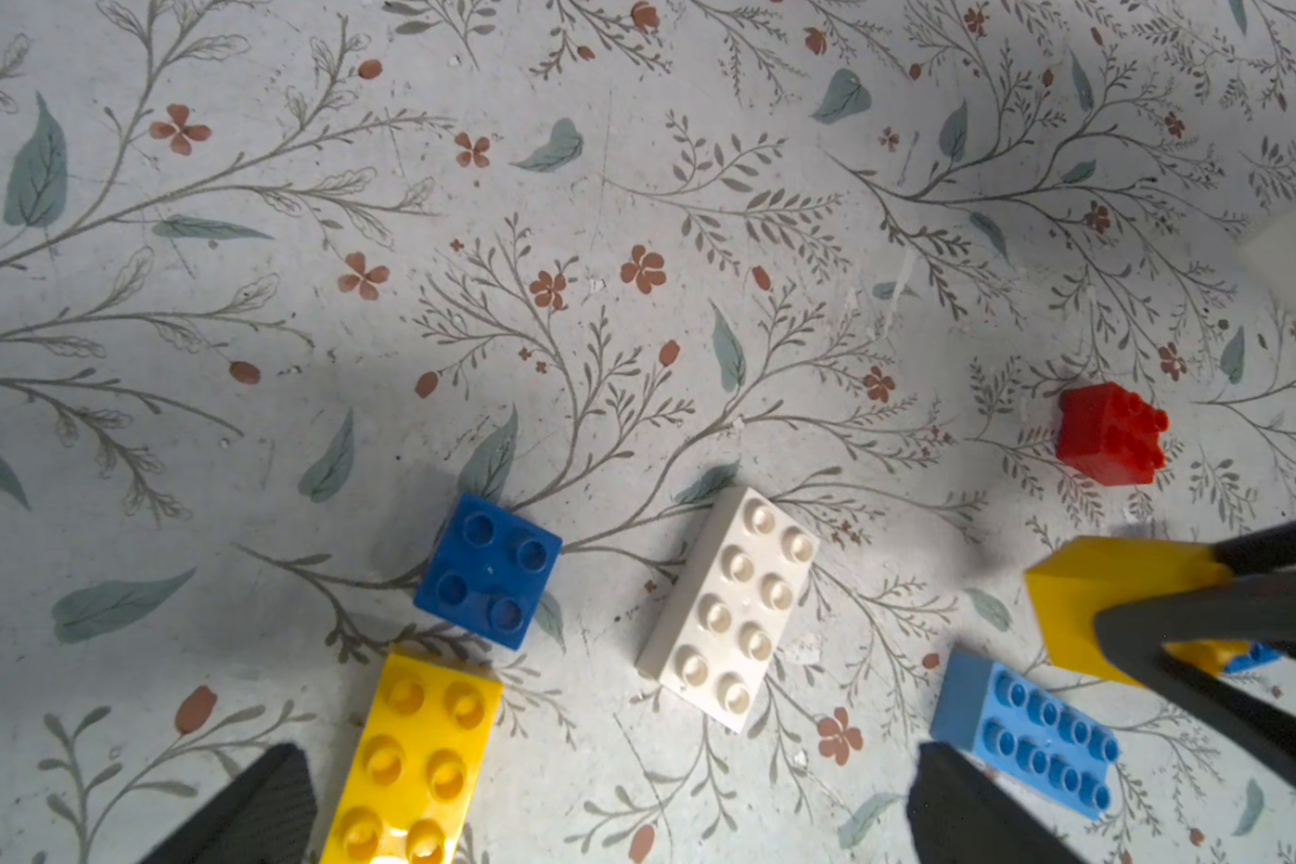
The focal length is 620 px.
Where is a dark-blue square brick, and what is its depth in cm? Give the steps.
Pixel: (485, 568)
Edges: (436, 547), (542, 595)
Apparent size = √((542 - 436)² + (595 - 547)²) = 116 px
Actual size ≈ 3.2 cm
Distance from the camera = focal length · actual size / apparent size = 620 · 3.2 / 116 = 17.1 cm
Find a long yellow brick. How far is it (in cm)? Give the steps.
Pixel: (401, 806)
Edges: (342, 795), (461, 831)
Apparent size = √((461 - 342)² + (831 - 795)²) = 124 px
Actual size ≈ 3.2 cm
Distance from the camera = focal length · actual size / apparent size = 620 · 3.2 / 124 = 16.0 cm
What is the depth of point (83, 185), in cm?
17.1
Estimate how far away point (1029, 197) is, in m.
0.289
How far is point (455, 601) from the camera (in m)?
0.166
